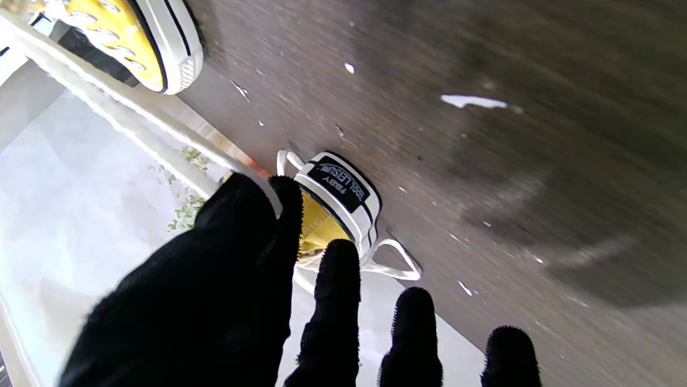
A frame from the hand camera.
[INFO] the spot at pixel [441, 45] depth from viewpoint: 8.6 cm
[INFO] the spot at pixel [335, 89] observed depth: 15.2 cm
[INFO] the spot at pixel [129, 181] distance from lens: 59.3 cm
